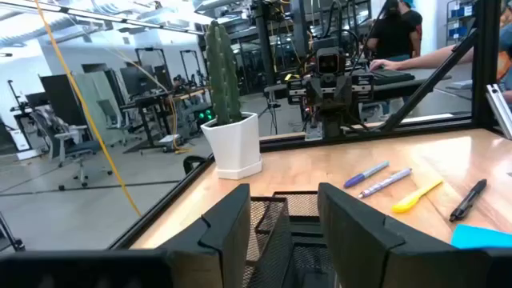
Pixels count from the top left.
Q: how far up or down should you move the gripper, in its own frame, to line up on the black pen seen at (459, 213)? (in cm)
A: 15.4cm down
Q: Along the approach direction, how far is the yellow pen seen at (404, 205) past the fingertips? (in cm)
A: 25.1cm
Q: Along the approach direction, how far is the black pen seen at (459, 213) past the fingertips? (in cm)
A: 20.9cm
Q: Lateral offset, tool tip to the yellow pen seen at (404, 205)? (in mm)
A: 217mm to the right
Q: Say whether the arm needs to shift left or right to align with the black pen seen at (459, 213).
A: right
